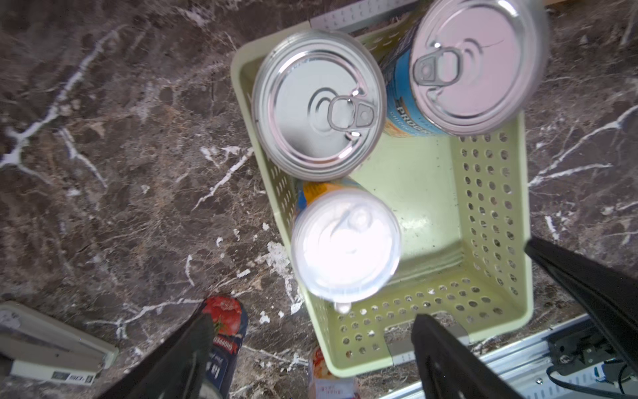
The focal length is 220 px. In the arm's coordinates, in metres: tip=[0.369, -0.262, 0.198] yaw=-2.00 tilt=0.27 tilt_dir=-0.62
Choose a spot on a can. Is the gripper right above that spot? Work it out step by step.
Can: at (320, 85)
Going straight down, the gripper lands at: (308, 279)
Gap right in the picture ≈ 0.009 m
Gap up in the picture ≈ 0.104 m
Picture right, in the arm's axes = (cos(yaw), sin(yaw)) = (cos(-2.00), sin(-2.00)) = (-0.416, -0.909)
Picture up, in the arm's axes = (-sin(yaw), cos(yaw)) = (0.909, -0.416)
Move = gap right × picture right + gap up × picture up = 0.009 × (-0.416, -0.909) + 0.104 × (0.909, -0.416) = (0.091, -0.051) m
Target = tip + move = (0.369, -0.262) + (0.091, -0.051) = (0.460, -0.313) m
Length of the move = √(0.091² + (-0.051)²) = 0.104 m
Lined up (within 0.02 m)? 0.104 ≥ 0.02, so no
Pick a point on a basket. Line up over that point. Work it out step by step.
Basket: at (450, 185)
Going straight down, the gripper lands at: (308, 279)
Gap right in the picture ≈ 0.178 m
Gap up in the picture ≈ 0.029 m
Picture right, in the arm's axes = (cos(yaw), sin(yaw)) = (cos(-2.00), sin(-2.00)) = (-0.416, -0.909)
Picture up, in the arm's axes = (-sin(yaw), cos(yaw)) = (0.909, -0.416)
Move = gap right × picture right + gap up × picture up = 0.178 × (-0.416, -0.909) + 0.029 × (0.909, -0.416) = (-0.048, -0.174) m
Target = tip + move = (0.369, -0.262) + (-0.048, -0.174) = (0.321, -0.436) m
Length of the move = √((-0.048)² + (-0.174)²) = 0.180 m
Lined up already (within 0.02 m)? 0.180 ≥ 0.02, so no
